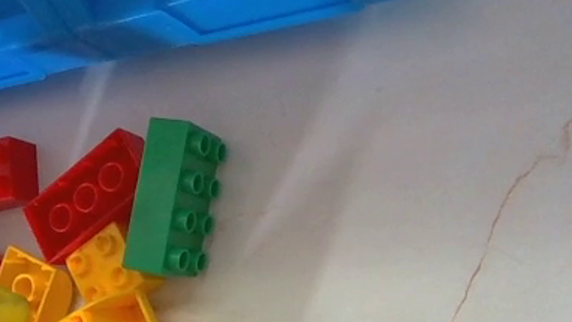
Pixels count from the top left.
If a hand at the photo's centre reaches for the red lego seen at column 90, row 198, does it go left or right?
left

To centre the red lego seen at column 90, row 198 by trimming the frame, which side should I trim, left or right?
right

